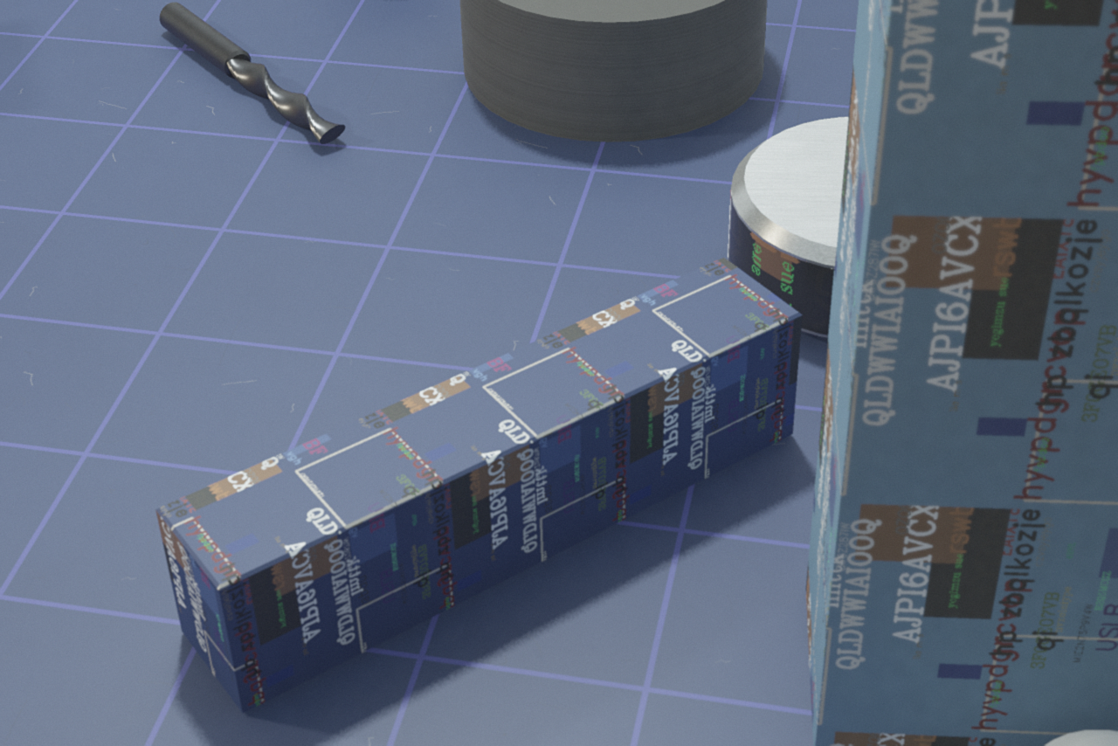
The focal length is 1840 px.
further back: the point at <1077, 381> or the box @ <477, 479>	the box @ <477, 479>
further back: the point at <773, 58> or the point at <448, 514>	the point at <773, 58>
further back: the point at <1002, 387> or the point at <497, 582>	the point at <497, 582>
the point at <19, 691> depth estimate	46.6 centimeters
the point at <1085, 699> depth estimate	42.3 centimeters
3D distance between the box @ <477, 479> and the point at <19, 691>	12.8 centimeters
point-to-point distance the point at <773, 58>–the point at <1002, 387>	36.2 centimeters
